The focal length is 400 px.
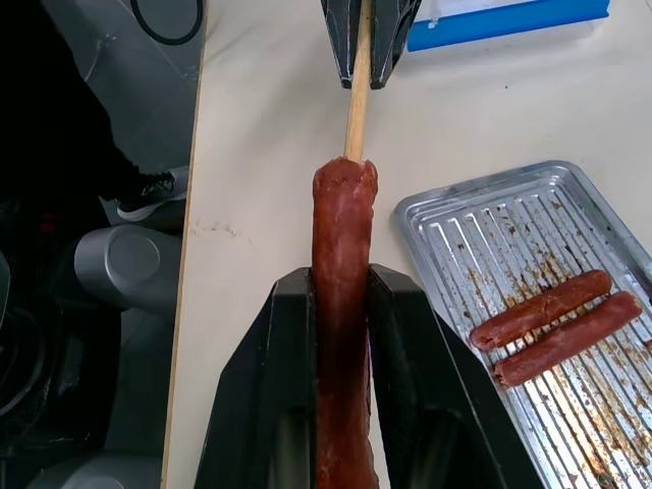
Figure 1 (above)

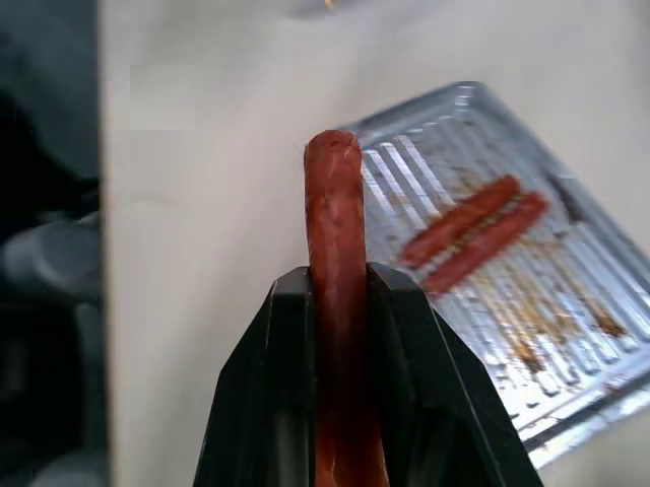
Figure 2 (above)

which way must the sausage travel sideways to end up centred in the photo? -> Left
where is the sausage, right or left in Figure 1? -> Right
